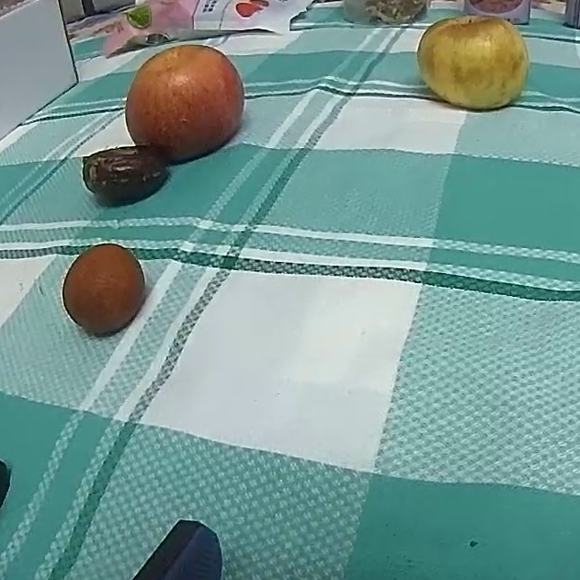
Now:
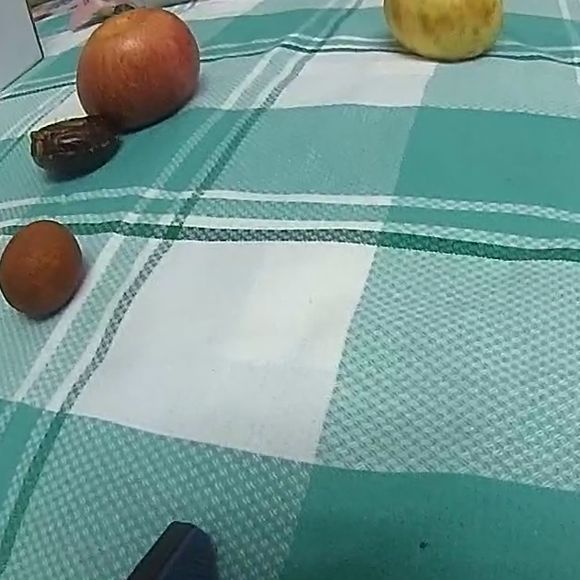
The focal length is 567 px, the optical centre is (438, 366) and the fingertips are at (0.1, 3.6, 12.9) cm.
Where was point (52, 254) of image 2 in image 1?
[119, 276]
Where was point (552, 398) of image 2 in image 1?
out of view
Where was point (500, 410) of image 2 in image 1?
[536, 431]
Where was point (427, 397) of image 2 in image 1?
[472, 419]
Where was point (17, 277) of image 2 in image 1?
[84, 295]
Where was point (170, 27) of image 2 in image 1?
[218, 65]
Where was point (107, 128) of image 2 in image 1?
[157, 158]
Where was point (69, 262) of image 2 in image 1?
[134, 284]
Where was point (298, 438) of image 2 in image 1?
[358, 451]
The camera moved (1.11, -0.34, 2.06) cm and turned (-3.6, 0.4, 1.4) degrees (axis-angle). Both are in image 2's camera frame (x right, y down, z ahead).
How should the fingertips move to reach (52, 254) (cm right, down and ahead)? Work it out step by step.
Match in image 1: (119, 276)
Lens distortion: too large to triangulate
Estimated depth ≈ 14.7 cm
Right of the camera ≈ -12.2 cm
Down from the camera ≈ -3.6 cm
From the fingertips = (right, down, depth) - fingertips = (-12.2, -3.6, 14.7) - (0.1, 3.6, 12.9) = (-12.3, -7.2, 1.8) cm
Between the fingers? no
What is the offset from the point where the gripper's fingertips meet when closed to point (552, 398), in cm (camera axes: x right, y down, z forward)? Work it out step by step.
Match in image 1: out of view, so can't triangulate
Estimated depth ≈ 13.8 cm
Right of the camera = (x - centre x) · depth / focal length = (552 - 438) · 13.8 / 567 = 2.8 cm
Down from the camera = (y - centre y) · depth / focal length = (398 - 366) · 13.8 / 567 = 0.8 cm
From the fingertips = (right, down, depth) - fingertips = (2.8, 0.8, 13.8) - (0.1, 3.6, 12.9) = (2.7, -2.8, 0.9) cm
Between the fingers? no
